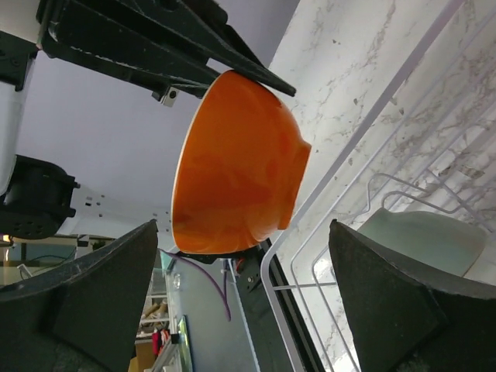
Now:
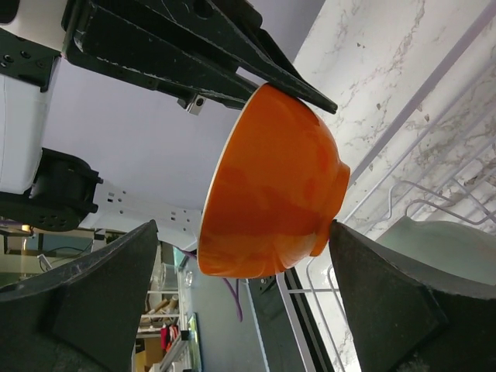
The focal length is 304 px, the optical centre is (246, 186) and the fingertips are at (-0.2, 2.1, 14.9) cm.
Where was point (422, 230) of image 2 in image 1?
[400, 221]
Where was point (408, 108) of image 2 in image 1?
[381, 101]
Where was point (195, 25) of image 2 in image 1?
[162, 16]
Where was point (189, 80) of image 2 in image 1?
[159, 68]
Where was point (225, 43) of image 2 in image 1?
[190, 33]
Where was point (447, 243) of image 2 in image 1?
[423, 233]
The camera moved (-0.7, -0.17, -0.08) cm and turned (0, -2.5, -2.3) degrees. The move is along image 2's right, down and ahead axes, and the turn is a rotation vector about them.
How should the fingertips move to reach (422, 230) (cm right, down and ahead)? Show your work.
Same point in image 1: (400, 221)
Lens distortion: small
Corrected for the turn = (400, 221) rotated by (0, 2.5, 2.3) degrees = (415, 228)
Disparity in x = 415 − 422 = -7 px, too small to triangulate
Estimated depth ≈ 22.2 cm
Right of the camera = (x − centre x) × depth ÷ focal length = (422 − 246) × 22.2 ÷ 304 = 12.9 cm
Down from the camera = (y − centre y) × depth ÷ focal length = (230 − 186) × 22.2 ÷ 304 = 3.2 cm
Offset = (right, down, depth) − fingertips = (12.9, 3.2, 22.2) − (-0.2, 2.1, 14.9) = (13.1, 1.1, 7.3) cm
Between the fingers? no
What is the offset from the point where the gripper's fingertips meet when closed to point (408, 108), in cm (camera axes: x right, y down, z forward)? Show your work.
Same point in image 1: (381, 101)
Lens distortion: small
Corrected for the turn = (381, 101) rotated by (0, 2.5, 2.3) degrees = (401, 105)
Disparity in x = 401 − 408 = -7 px, too small to triangulate
Estimated depth ≈ 24.0 cm
Right of the camera ≈ 13.0 cm
Down from the camera ≈ -6.3 cm
Offset = (right, down, depth) − fingertips = (13.0, -6.3, 24.0) − (-0.2, 2.1, 14.9) = (13.2, -8.4, 9.1) cm
Between the fingers? no
